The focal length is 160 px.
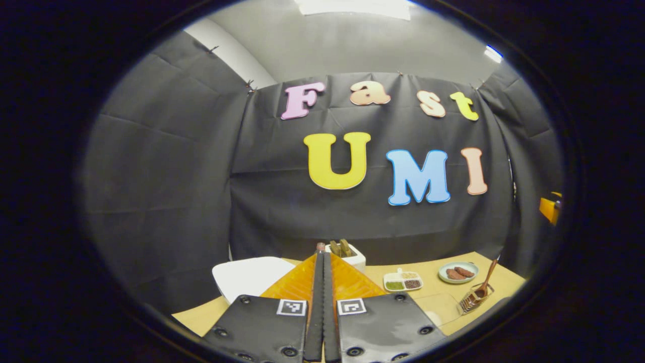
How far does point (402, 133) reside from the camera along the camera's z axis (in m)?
0.78

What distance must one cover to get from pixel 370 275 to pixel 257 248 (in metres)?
0.66

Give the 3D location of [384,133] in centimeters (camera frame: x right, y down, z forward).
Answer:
(33.2, -30.8, 80.2)

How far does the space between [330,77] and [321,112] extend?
0.39 m

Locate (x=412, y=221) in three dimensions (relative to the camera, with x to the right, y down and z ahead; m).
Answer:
(0.456, 0.222, 0.711)

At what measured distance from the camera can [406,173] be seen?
75.1 centimetres

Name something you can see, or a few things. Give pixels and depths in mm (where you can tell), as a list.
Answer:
- spoon [486, 280]
- closed white rice cooker [249, 276]
- chopstick holder [473, 299]
- white toaster [348, 255]: 553 mm

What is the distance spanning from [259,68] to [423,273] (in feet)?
10.35

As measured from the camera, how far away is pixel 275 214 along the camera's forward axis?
0.84 metres

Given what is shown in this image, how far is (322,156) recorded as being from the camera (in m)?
0.82

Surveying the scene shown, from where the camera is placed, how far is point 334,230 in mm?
782

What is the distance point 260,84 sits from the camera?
1.89 m

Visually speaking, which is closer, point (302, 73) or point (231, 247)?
point (231, 247)

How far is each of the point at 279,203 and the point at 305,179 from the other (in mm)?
207

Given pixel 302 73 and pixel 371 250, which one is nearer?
pixel 371 250

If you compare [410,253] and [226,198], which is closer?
[410,253]

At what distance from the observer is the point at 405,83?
80.8 centimetres

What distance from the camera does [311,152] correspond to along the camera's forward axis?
32.85 inches
